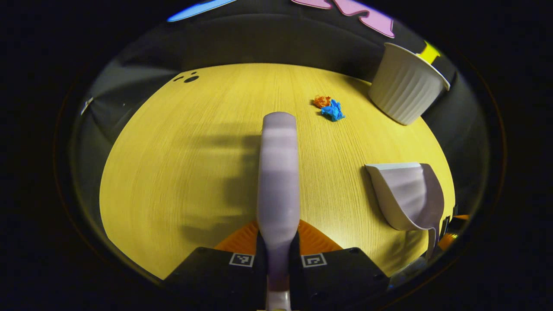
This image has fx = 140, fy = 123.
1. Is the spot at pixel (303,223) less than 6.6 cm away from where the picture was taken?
No
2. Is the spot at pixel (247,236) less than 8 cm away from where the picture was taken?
No
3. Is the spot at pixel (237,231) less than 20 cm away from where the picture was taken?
Yes
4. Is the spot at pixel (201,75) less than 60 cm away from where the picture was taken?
Yes
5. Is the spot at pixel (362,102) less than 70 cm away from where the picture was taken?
Yes
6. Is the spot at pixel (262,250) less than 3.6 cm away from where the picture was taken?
No
